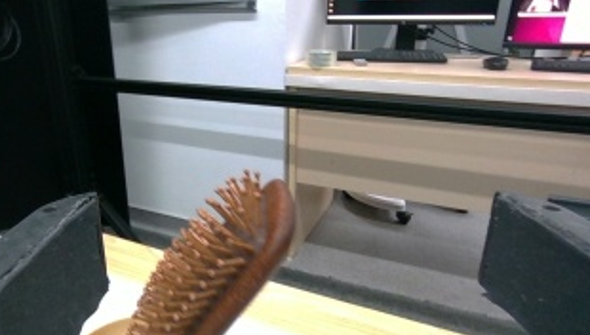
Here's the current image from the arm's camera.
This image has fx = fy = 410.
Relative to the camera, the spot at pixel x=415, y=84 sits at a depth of 1.2 m.
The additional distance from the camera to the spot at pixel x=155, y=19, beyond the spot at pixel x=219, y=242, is 1.3 m.
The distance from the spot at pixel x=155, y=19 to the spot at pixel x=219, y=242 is 1.5 m.
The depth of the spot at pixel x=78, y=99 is 1.4 m.
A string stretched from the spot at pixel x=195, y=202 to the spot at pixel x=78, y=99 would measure 0.6 m.
